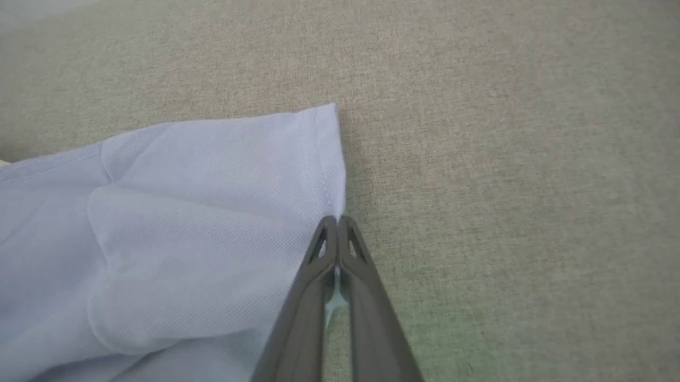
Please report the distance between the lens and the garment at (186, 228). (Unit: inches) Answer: about 4.4in
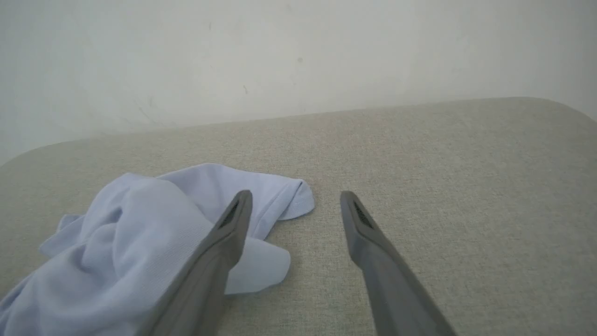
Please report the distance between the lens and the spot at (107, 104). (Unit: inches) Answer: about 19.7in
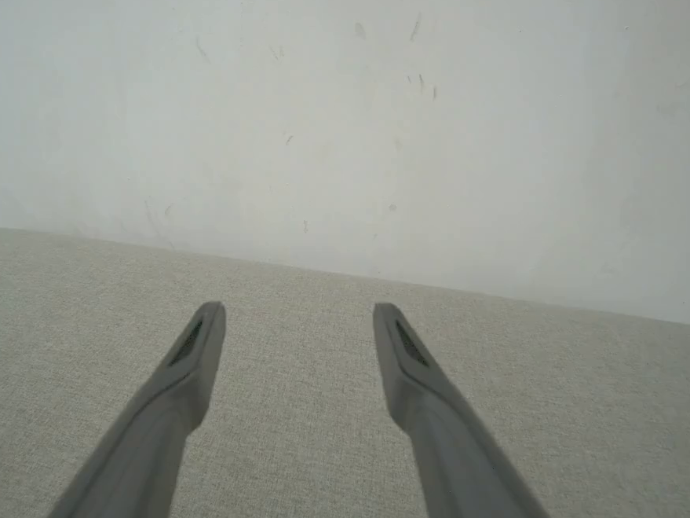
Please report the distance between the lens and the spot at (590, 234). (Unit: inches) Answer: about 20.8in
